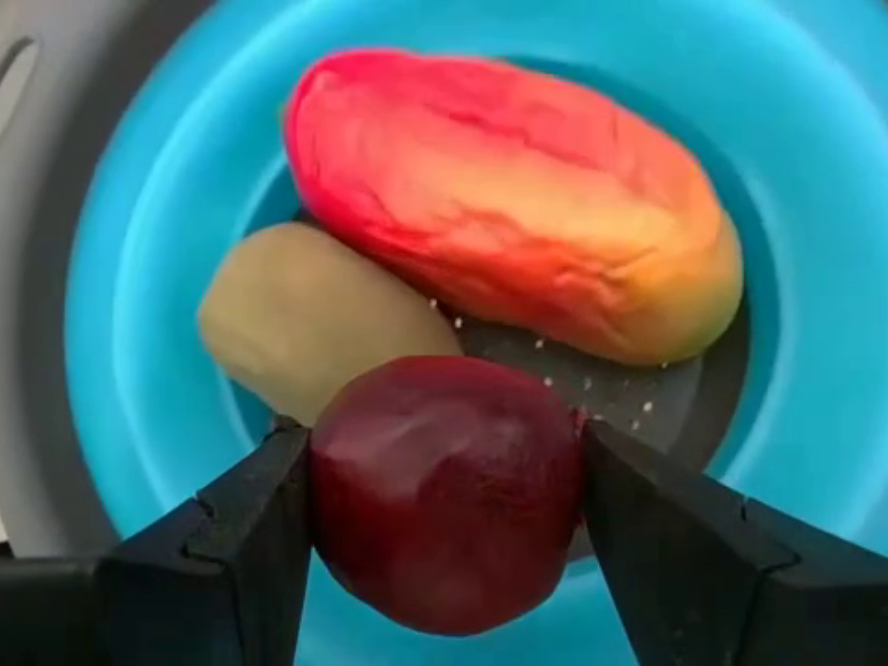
Locate the blue bowl @ (800, 86) first; is the fruit @ (491, 178) on its left or right side in the image?
Left
Does the fruit @ (491, 178) exceed the width that fits between gripper fingers opened to 0.1 m?
No
